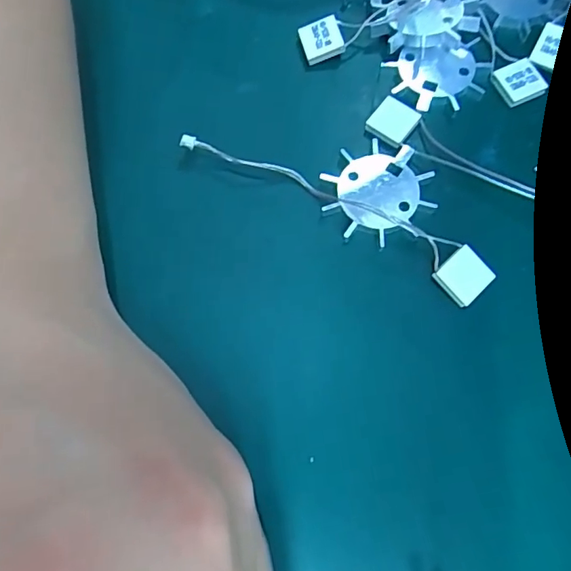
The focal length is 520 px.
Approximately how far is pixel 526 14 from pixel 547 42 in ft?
0.056

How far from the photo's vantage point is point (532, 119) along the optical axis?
0.650 feet

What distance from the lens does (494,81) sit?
0.664 ft

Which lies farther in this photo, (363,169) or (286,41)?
(286,41)

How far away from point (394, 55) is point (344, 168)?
53 millimetres

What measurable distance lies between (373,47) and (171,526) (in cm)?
18.7

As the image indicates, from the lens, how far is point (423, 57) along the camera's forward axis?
204mm

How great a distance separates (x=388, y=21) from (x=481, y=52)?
39 millimetres

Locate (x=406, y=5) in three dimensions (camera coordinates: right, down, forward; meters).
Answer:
(0.048, -0.110, 0.206)

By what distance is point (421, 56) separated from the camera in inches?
8.04

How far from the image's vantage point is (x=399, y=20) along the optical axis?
0.669 feet

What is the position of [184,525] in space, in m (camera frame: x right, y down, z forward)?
(-0.019, 0.045, 0.098)

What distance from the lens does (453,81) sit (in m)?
0.201

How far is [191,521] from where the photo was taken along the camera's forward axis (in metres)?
0.099

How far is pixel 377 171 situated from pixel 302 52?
0.062 m

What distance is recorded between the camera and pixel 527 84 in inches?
7.88

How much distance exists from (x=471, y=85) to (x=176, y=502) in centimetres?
18.1

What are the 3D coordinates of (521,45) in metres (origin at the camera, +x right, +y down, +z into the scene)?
(0.093, -0.095, 0.206)

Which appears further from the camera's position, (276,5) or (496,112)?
(276,5)

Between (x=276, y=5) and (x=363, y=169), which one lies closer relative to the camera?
(x=363, y=169)

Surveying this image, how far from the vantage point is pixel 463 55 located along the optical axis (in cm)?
20.5
